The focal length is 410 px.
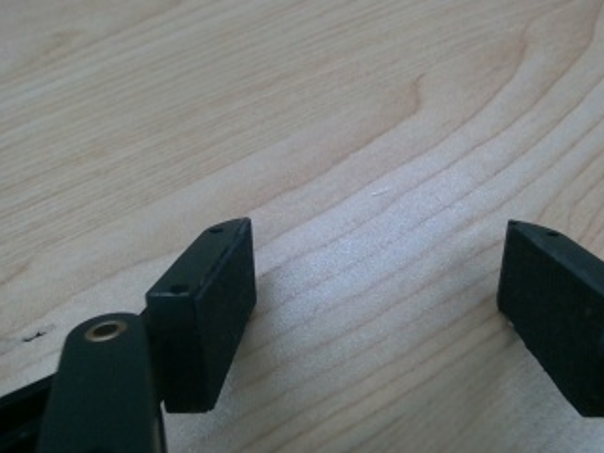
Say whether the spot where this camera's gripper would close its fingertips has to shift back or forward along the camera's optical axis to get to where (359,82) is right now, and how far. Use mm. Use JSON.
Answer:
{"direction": "forward", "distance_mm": 32}

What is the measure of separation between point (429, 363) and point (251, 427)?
0.043 metres

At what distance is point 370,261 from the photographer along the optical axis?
110mm

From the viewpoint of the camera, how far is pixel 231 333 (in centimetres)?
7.8

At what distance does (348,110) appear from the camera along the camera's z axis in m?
0.137

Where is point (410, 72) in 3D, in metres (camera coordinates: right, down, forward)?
(0.039, -0.055, 0.144)

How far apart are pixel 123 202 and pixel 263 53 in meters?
0.075

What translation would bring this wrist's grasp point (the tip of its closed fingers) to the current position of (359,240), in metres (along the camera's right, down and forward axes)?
(-0.004, -0.004, 0.001)

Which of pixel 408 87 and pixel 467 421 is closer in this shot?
pixel 467 421

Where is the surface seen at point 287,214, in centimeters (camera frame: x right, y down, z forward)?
(-0.4, -0.4, 11.9)

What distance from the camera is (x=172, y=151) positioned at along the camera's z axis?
133mm

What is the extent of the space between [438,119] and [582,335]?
0.088 metres

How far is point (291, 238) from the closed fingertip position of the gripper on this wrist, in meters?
0.023

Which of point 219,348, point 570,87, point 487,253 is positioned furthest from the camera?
point 570,87

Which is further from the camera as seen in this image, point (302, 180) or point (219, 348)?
point (302, 180)

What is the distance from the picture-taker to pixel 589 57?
5.63 inches

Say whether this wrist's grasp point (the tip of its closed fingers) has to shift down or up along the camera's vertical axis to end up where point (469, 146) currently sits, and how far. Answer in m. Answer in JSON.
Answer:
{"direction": "up", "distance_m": 0.033}

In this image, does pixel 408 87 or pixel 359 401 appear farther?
pixel 408 87

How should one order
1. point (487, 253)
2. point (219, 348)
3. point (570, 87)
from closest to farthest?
point (219, 348) < point (487, 253) < point (570, 87)

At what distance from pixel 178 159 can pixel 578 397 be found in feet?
0.391

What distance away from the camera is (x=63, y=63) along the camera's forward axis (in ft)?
0.519

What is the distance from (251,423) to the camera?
0.304 ft

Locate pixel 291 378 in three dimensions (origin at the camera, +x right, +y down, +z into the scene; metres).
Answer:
(-0.002, 0.036, 0.097)

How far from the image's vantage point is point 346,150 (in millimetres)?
129

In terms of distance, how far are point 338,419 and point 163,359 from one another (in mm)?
45

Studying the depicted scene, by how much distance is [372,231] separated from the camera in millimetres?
114

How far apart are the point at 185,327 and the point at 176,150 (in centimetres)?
8.2
